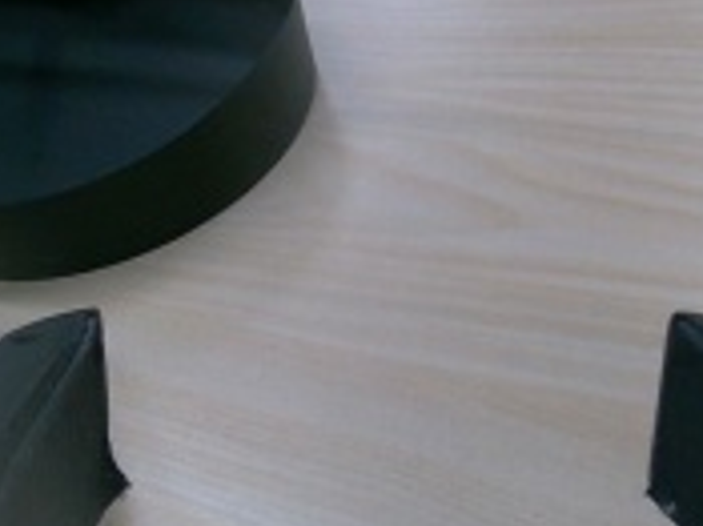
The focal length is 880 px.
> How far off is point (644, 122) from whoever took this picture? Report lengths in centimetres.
24.6 centimetres
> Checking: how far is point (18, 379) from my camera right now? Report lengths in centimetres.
8.4 centimetres
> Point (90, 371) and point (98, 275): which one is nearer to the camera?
Point (90, 371)
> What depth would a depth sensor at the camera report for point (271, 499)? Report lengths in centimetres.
18.5 centimetres
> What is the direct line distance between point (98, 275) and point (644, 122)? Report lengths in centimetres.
15.7 centimetres
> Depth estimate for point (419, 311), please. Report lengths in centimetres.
21.4 centimetres
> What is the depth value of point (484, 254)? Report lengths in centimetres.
22.3 centimetres
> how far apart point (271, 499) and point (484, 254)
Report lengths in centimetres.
8.2 centimetres
